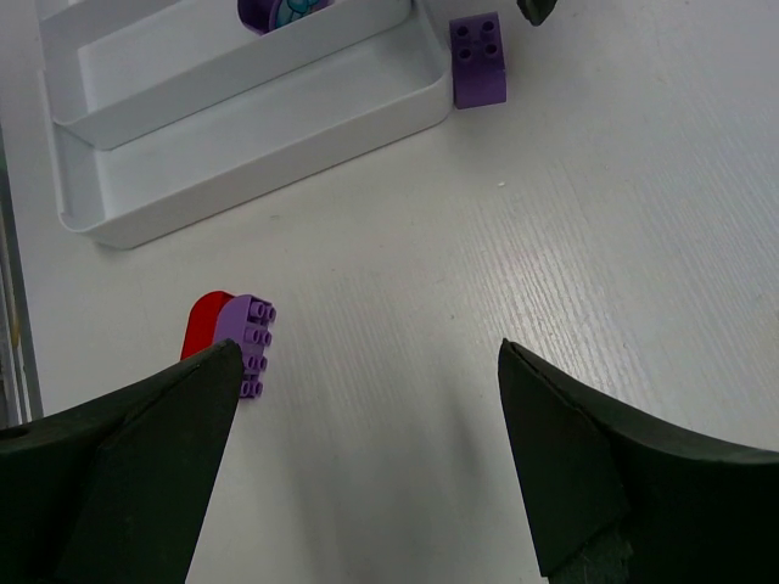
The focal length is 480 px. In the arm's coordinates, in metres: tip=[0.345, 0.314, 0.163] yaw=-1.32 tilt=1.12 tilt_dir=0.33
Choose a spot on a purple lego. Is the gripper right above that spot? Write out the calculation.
Purple lego: pixel (477, 48)
Spot straight below the gripper: (419, 379)
Offset right in the image ≈ 0.043 m
Offset up in the image ≈ 0.204 m
Image right, in the arm's axes = (cos(yaw), sin(yaw)) = (cos(-1.32), sin(-1.32)) = (0.248, -0.969)
Image up, in the arm's axes = (-sin(yaw), cos(yaw)) = (0.969, 0.248)
Move = offset right × image right + offset up × image up = 0.043 × (0.248, -0.969) + 0.204 × (0.969, 0.248) = (0.208, 0.009) m
Goal = tip + move = (0.345, 0.314) + (0.208, 0.009) = (0.553, 0.323) m
Length of the move = √(0.208² + 0.009²) = 0.208 m
Lined up (within 0.02 m)? 0.208 ≥ 0.02, so no
